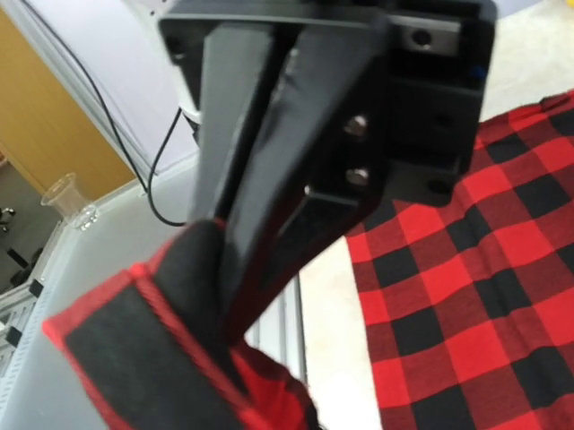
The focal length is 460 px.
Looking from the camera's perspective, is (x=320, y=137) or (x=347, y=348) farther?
(x=347, y=348)

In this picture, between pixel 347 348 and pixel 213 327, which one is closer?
pixel 213 327

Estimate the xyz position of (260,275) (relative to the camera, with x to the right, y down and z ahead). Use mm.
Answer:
(-5, 14, 106)

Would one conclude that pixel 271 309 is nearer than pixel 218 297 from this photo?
No

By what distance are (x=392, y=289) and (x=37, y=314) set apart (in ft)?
2.055

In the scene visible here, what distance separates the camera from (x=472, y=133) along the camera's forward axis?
13.0cm

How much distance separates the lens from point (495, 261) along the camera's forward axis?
1.188 ft

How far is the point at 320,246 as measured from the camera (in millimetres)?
132

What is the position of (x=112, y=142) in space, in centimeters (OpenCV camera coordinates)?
(-34.0, -14.5, 87.7)

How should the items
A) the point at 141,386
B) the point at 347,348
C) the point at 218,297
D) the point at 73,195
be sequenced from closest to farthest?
the point at 141,386 → the point at 218,297 → the point at 347,348 → the point at 73,195

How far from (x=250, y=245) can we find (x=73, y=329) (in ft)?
0.132

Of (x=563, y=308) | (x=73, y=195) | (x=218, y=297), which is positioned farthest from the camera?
(x=73, y=195)

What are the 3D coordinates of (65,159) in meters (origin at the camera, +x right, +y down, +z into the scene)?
(-0.542, -0.139, 1.071)

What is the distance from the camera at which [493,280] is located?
35.2 cm

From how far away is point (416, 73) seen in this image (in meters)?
0.124

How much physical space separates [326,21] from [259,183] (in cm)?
4.5

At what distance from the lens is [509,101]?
0.517m

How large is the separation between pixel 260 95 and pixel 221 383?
68 millimetres

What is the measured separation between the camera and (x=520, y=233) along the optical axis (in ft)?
1.211

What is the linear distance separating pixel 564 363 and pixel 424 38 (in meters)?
0.267

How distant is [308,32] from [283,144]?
31 millimetres

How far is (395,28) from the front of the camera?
117mm

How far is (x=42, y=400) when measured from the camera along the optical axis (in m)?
0.536
